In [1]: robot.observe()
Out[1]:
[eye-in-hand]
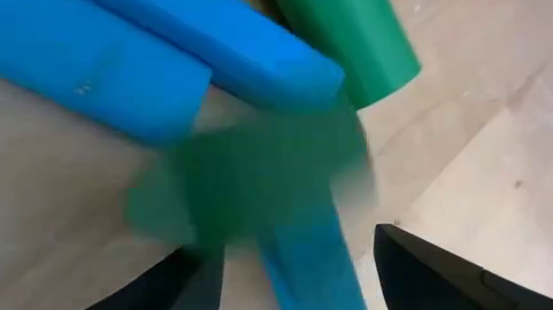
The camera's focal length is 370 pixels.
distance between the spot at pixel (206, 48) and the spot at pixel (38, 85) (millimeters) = 39
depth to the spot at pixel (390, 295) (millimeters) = 88
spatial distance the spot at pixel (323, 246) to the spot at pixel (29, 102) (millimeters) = 88
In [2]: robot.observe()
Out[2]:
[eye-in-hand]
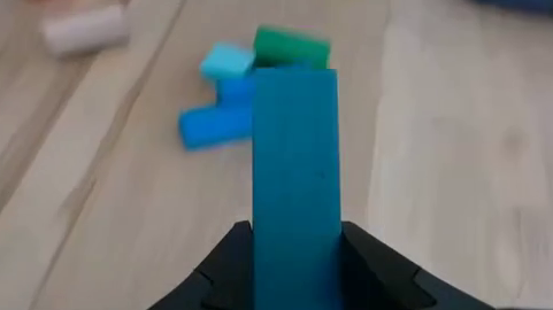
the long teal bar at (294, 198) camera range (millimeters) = 100
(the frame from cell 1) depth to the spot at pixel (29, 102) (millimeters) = 90
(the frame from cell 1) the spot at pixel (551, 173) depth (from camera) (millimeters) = 205
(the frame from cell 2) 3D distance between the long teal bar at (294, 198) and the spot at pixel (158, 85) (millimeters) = 228
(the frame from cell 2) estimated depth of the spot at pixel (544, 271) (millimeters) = 261
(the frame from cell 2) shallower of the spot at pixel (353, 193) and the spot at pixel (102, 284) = spot at pixel (102, 284)
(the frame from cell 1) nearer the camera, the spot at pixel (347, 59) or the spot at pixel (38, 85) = spot at pixel (38, 85)
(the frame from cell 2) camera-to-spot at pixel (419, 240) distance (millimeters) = 259
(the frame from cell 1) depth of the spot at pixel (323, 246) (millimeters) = 110
